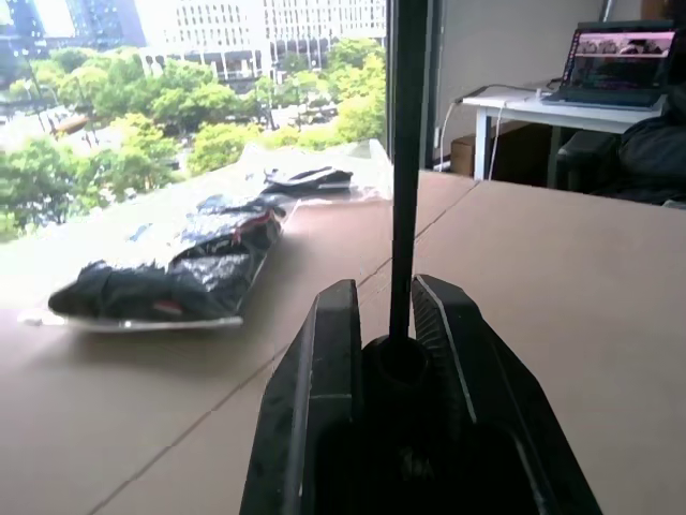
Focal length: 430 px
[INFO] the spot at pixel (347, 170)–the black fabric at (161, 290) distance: 356 millimetres
